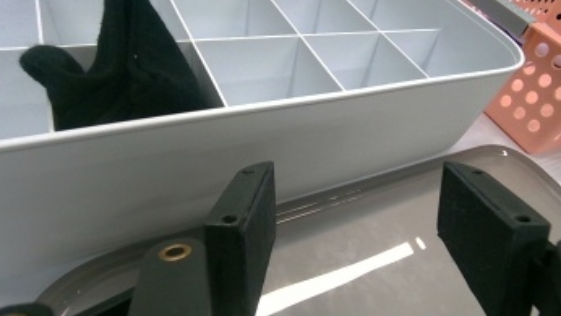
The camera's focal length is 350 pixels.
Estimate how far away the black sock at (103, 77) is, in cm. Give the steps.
True span ≈ 5.0 cm
Edge pixels: (51, 106), (172, 39)
Apparent span = √((172 - 51)² + (106 - 39)²) = 138 px
Depth = focal length × true span / apparent span = 350 × 5.0 / 138 = 12.7 cm
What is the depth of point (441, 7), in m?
0.259
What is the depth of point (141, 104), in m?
0.120
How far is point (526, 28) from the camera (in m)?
0.244
